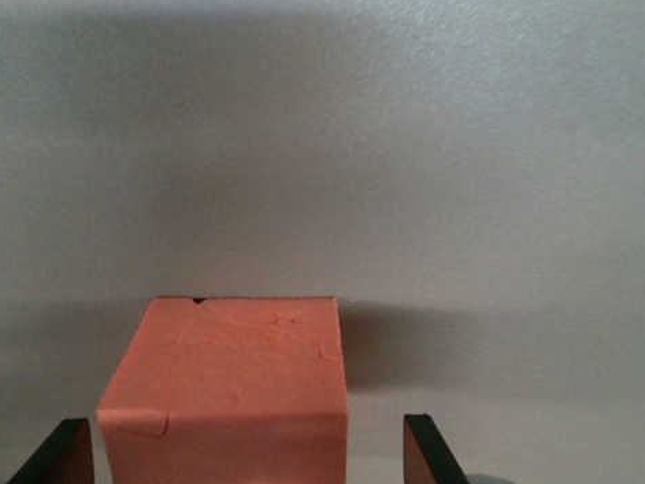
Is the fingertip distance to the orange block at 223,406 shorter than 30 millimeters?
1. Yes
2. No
2. No
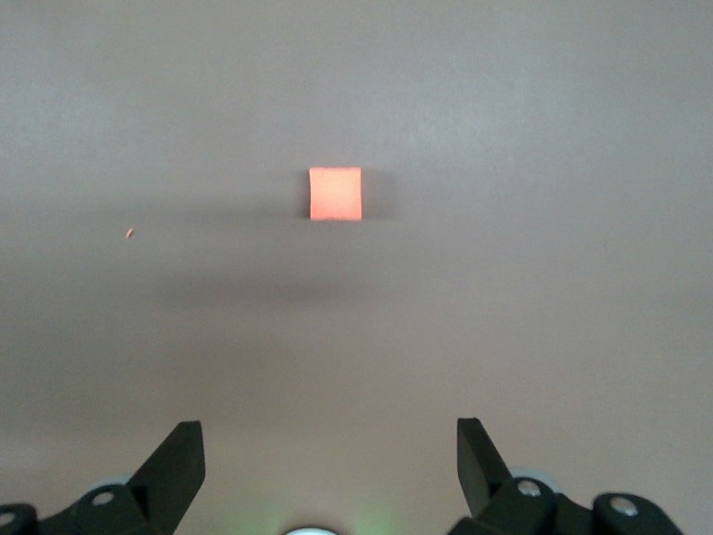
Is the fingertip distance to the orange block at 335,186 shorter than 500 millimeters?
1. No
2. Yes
2. Yes
